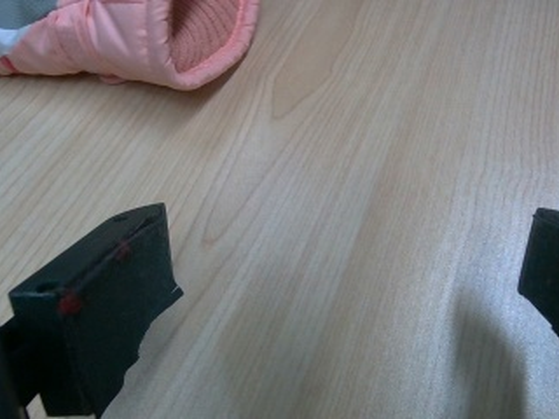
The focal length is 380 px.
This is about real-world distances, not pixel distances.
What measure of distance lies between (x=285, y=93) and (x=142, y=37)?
58 millimetres

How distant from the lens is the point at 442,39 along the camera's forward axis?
165mm

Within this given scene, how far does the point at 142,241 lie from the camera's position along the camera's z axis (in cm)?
8.2

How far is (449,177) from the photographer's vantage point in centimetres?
12.8

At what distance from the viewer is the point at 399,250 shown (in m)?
0.118

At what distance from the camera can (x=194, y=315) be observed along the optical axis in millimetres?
119

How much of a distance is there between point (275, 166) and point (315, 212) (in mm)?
25

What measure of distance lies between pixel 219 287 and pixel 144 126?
0.083 metres

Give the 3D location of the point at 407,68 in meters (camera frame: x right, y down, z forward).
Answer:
(0.055, -0.060, 0.159)

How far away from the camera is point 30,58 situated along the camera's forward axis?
179 mm

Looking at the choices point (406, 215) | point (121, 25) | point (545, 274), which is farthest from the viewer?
point (121, 25)

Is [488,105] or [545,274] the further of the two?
[488,105]

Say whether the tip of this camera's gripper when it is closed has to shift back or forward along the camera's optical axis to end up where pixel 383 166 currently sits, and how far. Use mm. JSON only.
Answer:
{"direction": "forward", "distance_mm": 23}

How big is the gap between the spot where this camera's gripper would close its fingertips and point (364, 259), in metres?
0.013

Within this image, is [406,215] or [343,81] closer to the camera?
[406,215]

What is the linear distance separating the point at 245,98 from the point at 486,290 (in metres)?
0.119

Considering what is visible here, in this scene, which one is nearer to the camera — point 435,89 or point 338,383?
point 338,383

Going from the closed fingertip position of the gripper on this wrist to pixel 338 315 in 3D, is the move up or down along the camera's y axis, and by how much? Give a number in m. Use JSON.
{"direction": "down", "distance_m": 0.024}

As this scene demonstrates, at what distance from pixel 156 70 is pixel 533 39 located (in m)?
0.160

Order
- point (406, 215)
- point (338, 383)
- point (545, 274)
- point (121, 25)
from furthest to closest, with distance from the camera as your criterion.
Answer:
1. point (121, 25)
2. point (406, 215)
3. point (338, 383)
4. point (545, 274)

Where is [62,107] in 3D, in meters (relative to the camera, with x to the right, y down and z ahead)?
(-0.099, -0.047, 0.181)

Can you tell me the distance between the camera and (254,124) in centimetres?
15.6

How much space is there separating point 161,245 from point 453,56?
144 mm

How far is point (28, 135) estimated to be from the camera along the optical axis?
175 millimetres

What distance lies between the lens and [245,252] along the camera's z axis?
127 millimetres

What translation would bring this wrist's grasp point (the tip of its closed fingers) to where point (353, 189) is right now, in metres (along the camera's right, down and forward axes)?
(0.007, -0.015, 0.020)

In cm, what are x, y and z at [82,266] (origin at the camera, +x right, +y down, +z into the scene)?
(-3.4, 1.0, 6.8)
